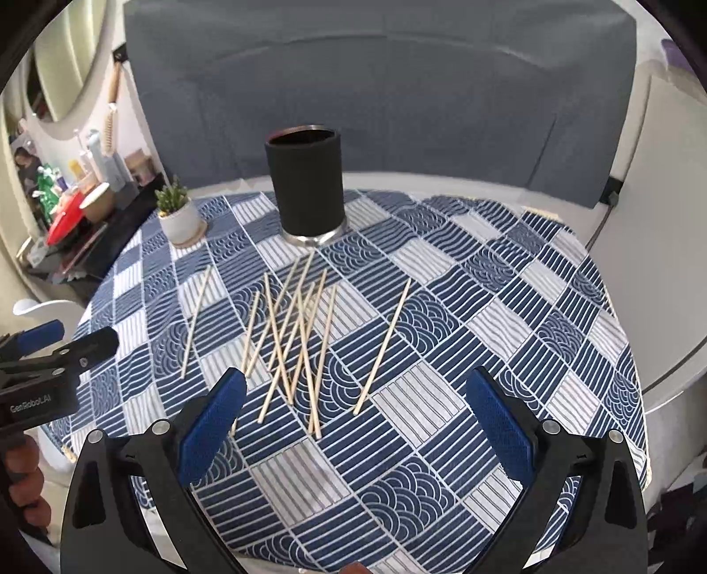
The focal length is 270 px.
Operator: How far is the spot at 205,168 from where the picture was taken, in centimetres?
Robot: 55.0 cm
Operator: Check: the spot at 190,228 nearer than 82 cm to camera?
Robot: yes
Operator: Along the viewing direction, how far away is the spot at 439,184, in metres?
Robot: 0.547 m
